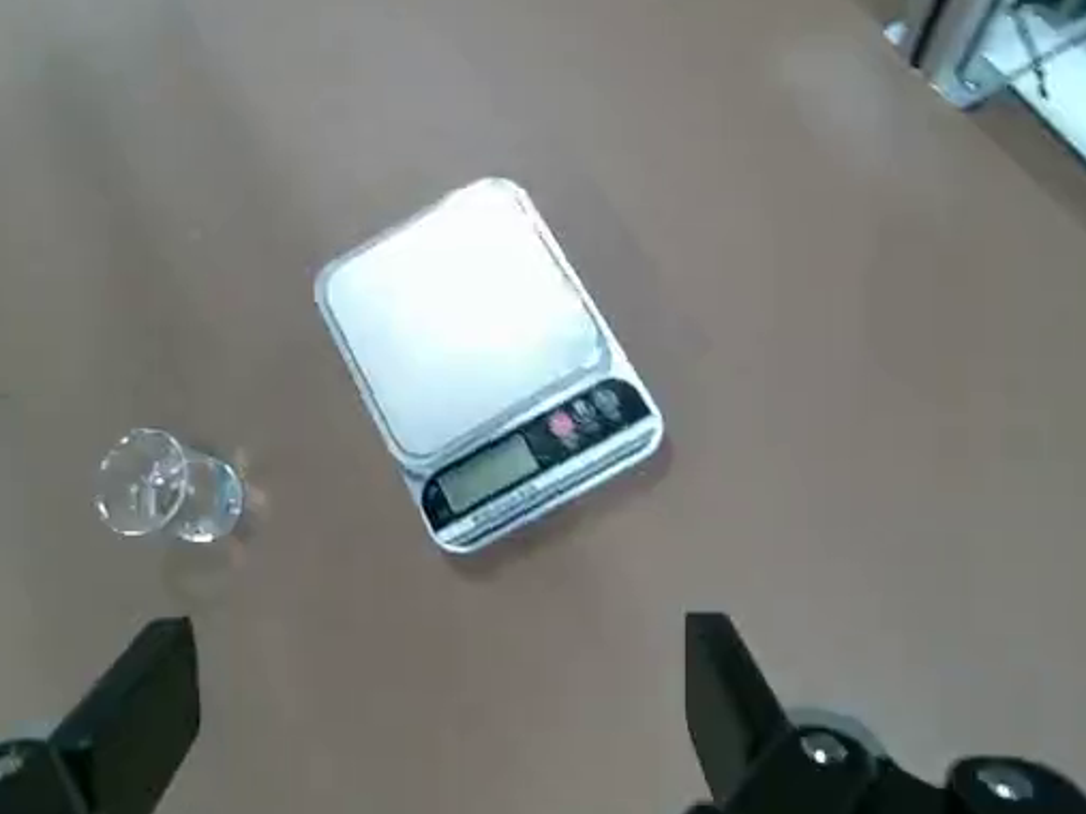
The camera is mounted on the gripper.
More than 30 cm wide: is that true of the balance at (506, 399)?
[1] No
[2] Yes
[1]
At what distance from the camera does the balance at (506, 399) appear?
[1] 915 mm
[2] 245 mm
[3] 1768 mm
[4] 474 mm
[4]
